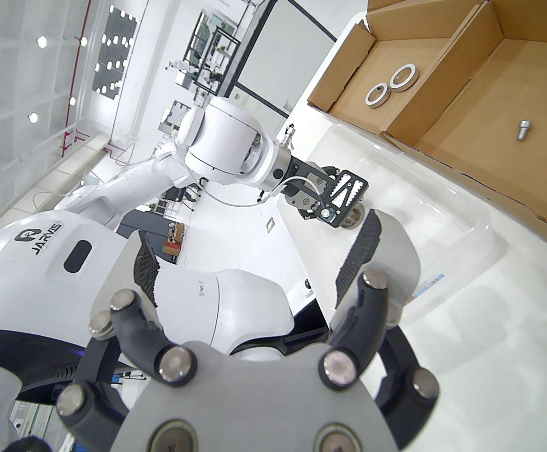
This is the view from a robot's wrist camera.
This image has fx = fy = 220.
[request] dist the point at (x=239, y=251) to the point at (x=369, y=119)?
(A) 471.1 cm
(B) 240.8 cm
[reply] B
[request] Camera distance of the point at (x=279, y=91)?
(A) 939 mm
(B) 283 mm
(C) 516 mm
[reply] A
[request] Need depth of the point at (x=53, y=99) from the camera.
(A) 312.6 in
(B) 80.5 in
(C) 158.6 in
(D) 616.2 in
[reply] C
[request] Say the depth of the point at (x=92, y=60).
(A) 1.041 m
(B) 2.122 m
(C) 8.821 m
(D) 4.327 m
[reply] D
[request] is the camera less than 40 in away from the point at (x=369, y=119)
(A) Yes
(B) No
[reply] A
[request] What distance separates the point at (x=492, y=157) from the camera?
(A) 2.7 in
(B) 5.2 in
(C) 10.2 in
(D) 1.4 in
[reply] C
